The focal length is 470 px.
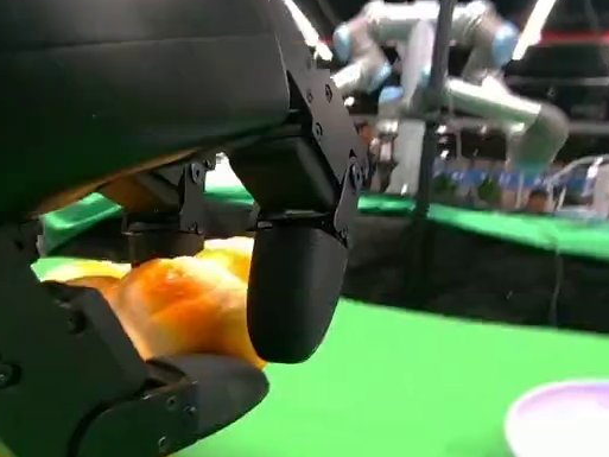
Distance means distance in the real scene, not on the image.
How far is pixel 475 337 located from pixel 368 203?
43.9cm

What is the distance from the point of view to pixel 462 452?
0.21 metres

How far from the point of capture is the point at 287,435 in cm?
22.0

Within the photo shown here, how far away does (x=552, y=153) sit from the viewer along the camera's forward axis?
1393mm

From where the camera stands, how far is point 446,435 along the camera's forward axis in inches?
9.05

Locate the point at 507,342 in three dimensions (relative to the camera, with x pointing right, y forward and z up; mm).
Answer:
(176, 403, -100)

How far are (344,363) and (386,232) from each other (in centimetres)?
50.4

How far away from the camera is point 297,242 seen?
11.8 centimetres

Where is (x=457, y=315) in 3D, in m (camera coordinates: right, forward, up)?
(0.271, 0.825, -0.154)

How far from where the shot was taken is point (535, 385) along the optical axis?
12.08 inches

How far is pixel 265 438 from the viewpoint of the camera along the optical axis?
0.21 meters

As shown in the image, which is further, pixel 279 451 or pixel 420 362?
pixel 420 362

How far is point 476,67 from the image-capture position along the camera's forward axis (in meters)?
1.57

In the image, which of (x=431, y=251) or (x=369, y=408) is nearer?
(x=369, y=408)

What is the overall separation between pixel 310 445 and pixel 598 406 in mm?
157

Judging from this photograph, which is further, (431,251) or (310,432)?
(431,251)

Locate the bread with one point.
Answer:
[179,302]

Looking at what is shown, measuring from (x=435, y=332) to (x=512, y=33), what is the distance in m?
1.45
